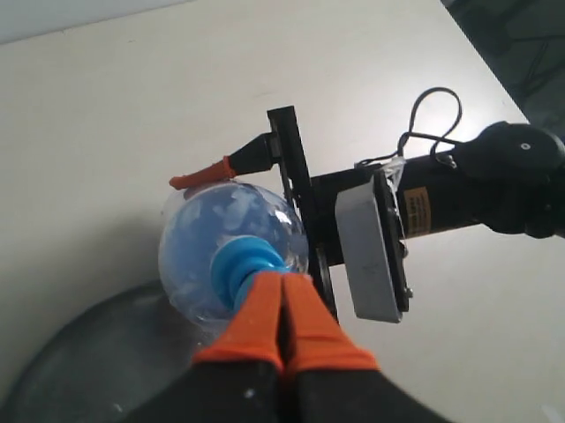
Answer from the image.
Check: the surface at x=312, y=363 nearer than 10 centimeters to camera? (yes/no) Yes
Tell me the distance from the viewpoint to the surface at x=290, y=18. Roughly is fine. About 59 centimeters.
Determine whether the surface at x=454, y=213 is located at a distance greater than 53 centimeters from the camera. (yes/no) No
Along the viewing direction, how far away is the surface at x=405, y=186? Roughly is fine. Approximately 28 centimeters.
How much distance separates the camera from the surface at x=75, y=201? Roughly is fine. Maybe 38 centimeters.
